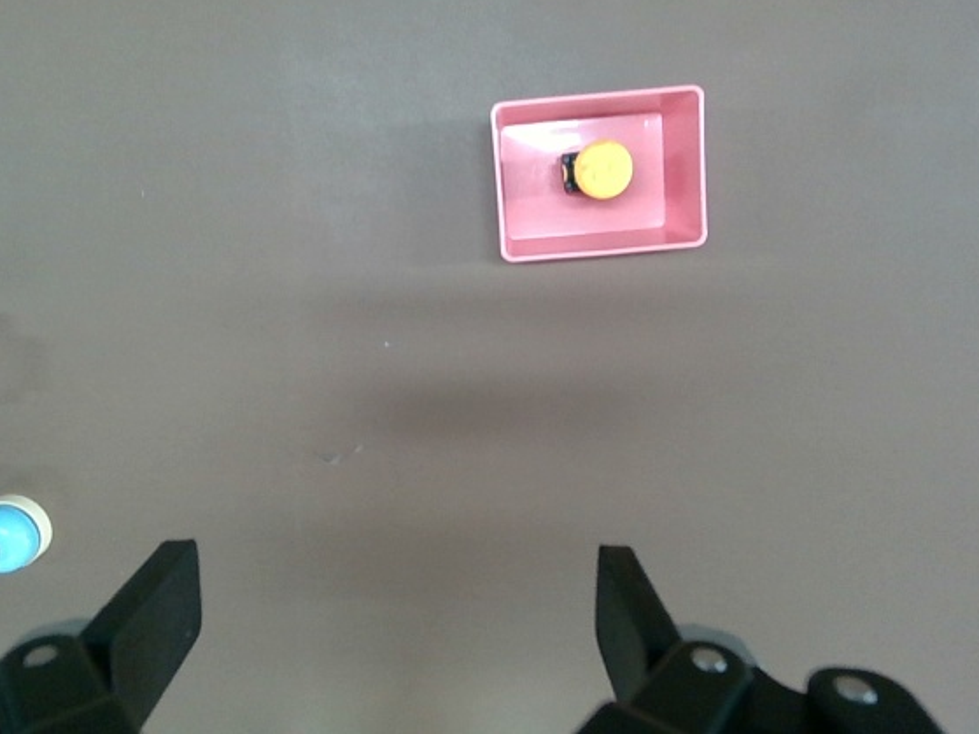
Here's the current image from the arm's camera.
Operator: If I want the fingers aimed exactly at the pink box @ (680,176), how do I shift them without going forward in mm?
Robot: The offset is 188 millimeters right and 124 millimeters up.
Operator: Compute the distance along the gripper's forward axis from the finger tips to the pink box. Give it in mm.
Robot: Something like 360 millimeters.
